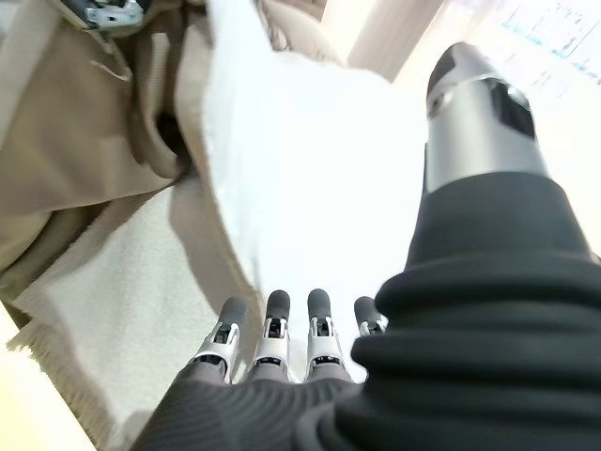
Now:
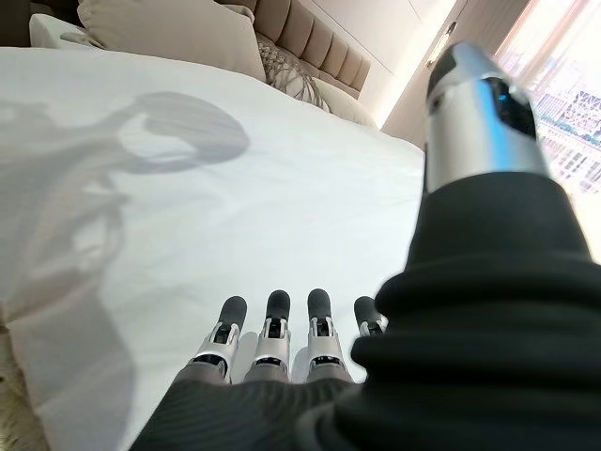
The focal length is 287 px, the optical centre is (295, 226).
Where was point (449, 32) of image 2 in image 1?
out of view
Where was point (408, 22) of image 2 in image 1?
out of view
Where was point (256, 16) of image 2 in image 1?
out of view
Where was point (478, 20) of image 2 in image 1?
out of view
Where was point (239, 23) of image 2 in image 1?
out of view
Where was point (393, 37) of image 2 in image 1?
out of view
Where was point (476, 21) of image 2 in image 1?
out of view
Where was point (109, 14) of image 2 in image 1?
out of view
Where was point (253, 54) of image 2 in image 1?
out of view
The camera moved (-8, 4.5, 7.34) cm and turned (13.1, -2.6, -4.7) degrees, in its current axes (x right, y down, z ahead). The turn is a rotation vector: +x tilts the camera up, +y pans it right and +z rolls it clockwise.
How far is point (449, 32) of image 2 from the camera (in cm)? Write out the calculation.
Match in image 1: out of view, so can't triangulate
Depth by eye ≈ 223.0 cm
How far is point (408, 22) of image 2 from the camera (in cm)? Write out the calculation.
Match in image 1: out of view, so can't triangulate
Depth by eye ≈ 202.1 cm
